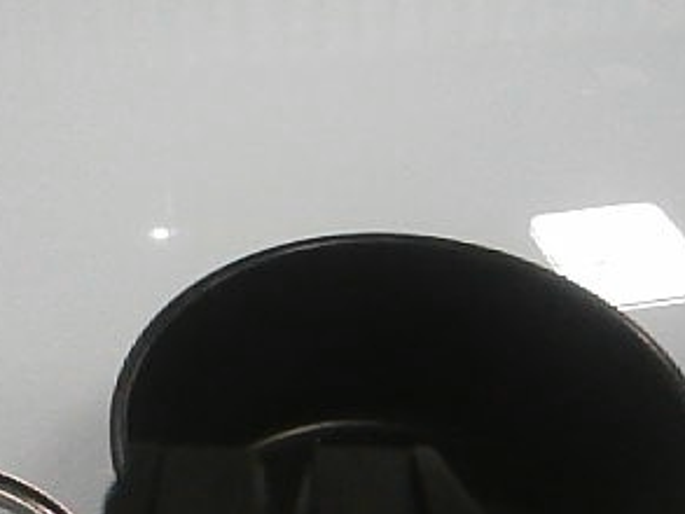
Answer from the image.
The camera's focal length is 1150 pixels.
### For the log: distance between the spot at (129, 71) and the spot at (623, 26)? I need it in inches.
12.4 inches

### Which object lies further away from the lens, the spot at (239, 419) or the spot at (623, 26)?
the spot at (623, 26)

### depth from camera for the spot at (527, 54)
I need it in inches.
27.8 inches

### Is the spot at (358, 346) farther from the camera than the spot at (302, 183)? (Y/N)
N

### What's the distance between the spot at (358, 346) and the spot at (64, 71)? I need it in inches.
12.7 inches

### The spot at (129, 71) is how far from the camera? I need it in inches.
26.2 inches

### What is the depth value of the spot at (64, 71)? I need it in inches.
26.0 inches

